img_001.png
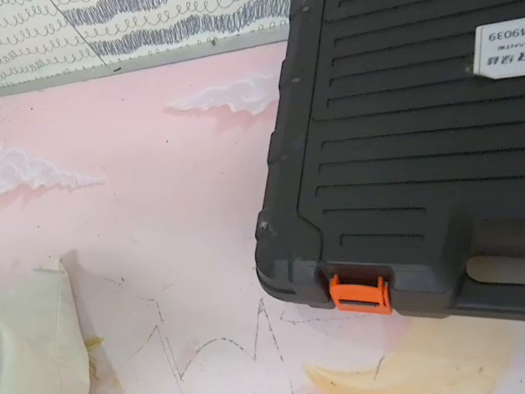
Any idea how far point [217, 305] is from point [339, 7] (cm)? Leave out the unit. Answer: 25.3
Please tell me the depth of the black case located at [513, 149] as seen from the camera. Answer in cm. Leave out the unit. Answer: 31.3
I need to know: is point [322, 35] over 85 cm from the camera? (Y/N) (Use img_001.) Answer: N
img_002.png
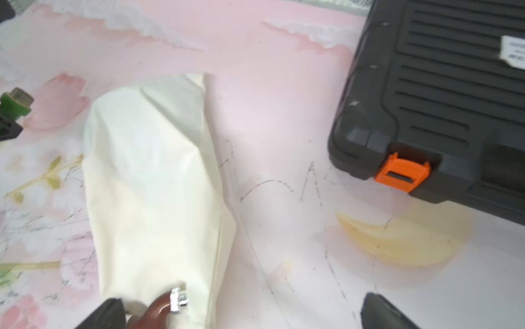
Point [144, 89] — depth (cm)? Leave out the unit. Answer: 29.8
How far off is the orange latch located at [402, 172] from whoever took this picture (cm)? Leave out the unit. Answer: 26.6
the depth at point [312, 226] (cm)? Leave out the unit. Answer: 30.2
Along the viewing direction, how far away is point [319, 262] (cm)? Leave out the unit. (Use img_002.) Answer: 28.6
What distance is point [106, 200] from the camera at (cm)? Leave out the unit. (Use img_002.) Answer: 28.2
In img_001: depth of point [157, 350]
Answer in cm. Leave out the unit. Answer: 40.8
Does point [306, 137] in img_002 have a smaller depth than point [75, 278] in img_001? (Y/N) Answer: Y
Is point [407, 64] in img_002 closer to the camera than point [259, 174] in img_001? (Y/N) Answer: Y
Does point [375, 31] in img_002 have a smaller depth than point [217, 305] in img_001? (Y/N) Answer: Y
